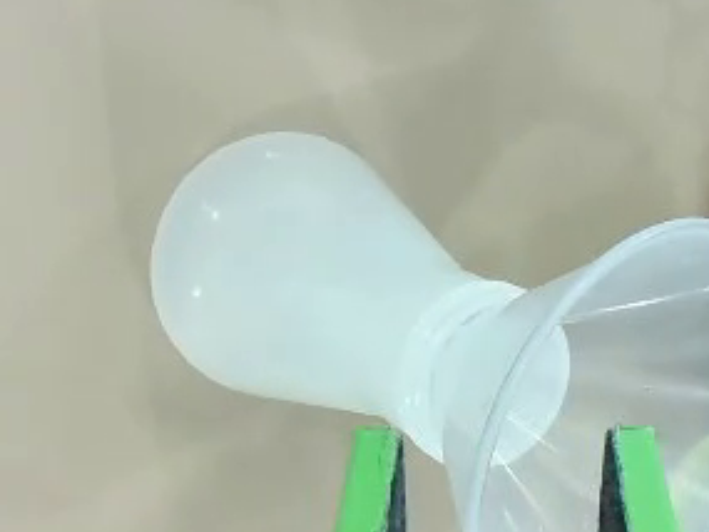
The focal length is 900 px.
distance camera the point at [240, 498]
Reply in plain English.

I'd say 379 millimeters.

Quick check: how far is the point at [53, 128] from the point at [454, 227]? Reply in plain English.

My estimate is 178 millimeters.

depth check: the point at [531, 215] beyond the point at [60, 364]? (yes/no)

yes

Would the point at [95, 498] be more than 200 millimeters from the camera in this shot? (yes/no)

yes

